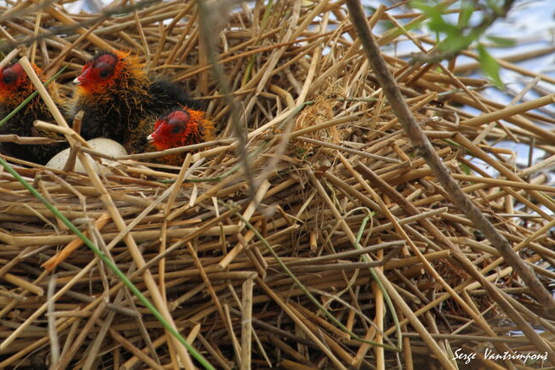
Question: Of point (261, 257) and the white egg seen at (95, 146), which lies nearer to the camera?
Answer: point (261, 257)

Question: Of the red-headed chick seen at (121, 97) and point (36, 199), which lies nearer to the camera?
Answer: point (36, 199)

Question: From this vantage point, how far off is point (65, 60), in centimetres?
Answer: 85.4cm

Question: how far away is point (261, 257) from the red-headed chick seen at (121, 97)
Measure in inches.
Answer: 8.7in

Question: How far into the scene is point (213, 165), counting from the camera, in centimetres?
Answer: 66.3cm

